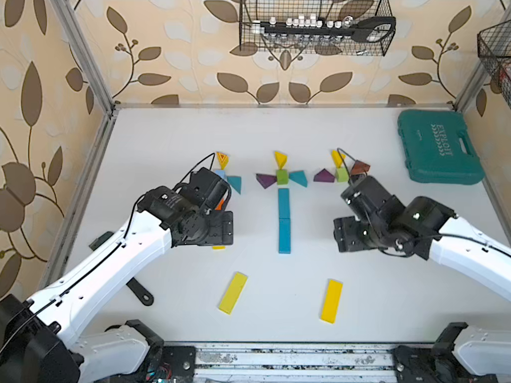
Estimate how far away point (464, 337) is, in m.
0.641
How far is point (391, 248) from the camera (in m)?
0.564
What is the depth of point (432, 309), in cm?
80.5
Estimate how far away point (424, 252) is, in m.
0.533
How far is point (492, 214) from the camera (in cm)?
98.8
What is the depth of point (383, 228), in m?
0.606
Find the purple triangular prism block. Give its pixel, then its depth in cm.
(266, 180), 103.4 cm
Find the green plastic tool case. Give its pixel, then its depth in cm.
(438, 147), 105.7 cm
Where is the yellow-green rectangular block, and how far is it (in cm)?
(234, 290), 85.8 cm
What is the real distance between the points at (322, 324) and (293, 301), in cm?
7.7
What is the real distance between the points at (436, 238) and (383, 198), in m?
0.109
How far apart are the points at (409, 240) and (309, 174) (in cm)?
52.1
